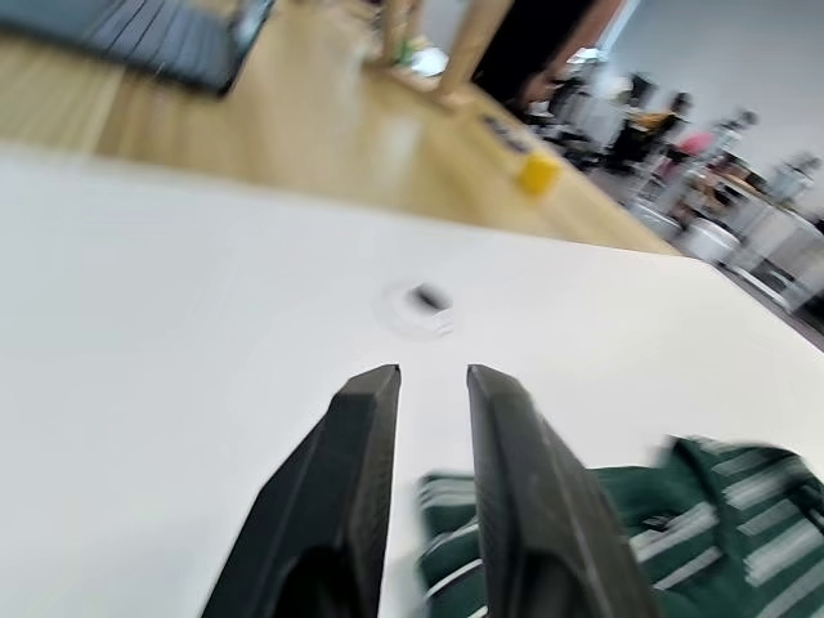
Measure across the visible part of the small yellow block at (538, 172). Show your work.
Actual size ≈ 5.3 cm
Edge pixels: (524, 166), (555, 181)
Size in pixels = √((555 − 524)² + (181 − 166)²) = 34 px
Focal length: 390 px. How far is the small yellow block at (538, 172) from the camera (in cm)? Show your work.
Depth = focal length × actual size / size in pixels = 390 × 5.3 / 34 = 60.8 cm
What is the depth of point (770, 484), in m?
0.255
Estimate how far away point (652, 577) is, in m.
0.179
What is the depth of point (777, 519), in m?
0.236
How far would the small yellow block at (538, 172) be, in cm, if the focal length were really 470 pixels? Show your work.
Depth = focal length × actual size / size in pixels = 470 × 5.3 / 34 = 73.3 cm
